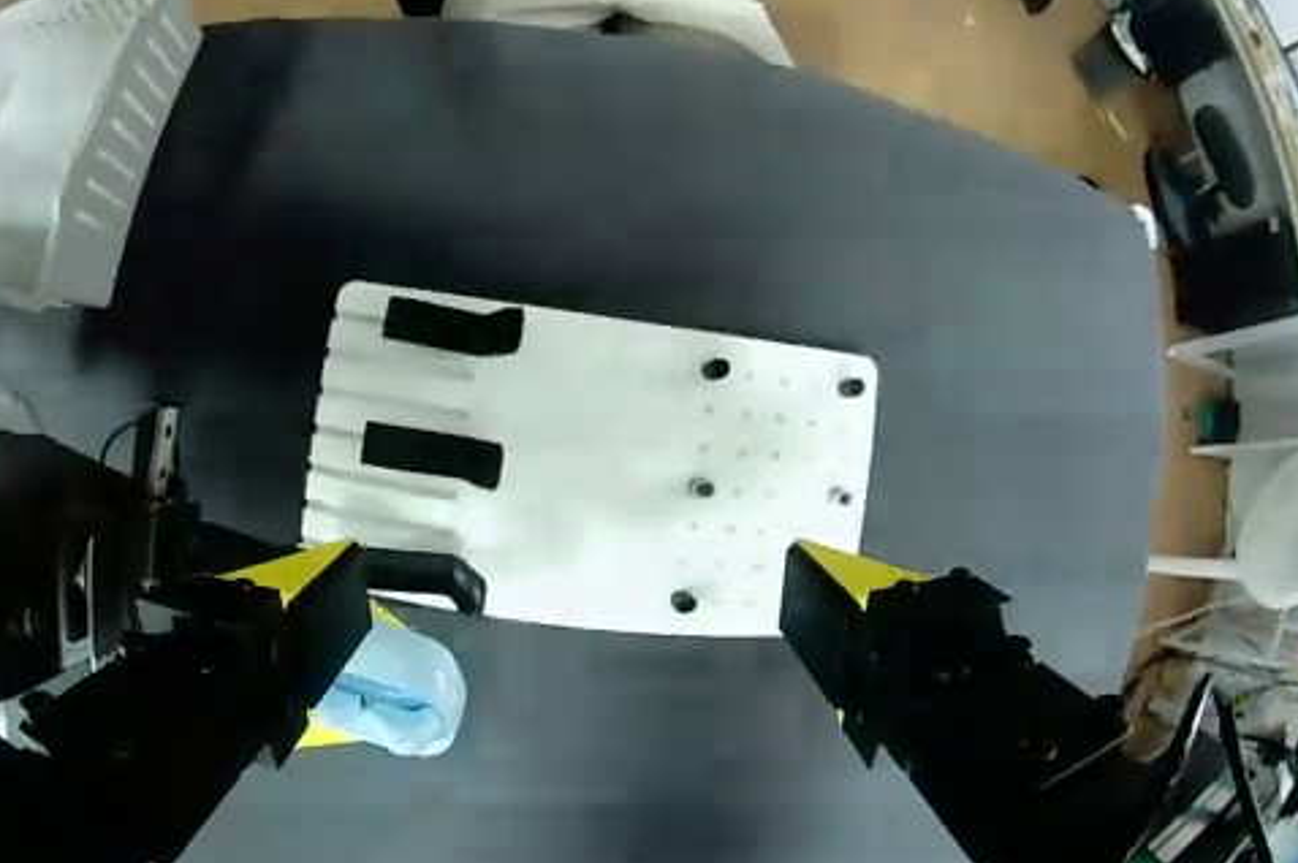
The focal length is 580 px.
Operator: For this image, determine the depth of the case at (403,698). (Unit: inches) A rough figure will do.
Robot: 5 in
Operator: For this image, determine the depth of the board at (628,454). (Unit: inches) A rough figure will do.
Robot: 11 in
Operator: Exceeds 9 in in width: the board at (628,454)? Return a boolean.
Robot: False
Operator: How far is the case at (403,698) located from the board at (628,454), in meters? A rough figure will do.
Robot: 0.17 m
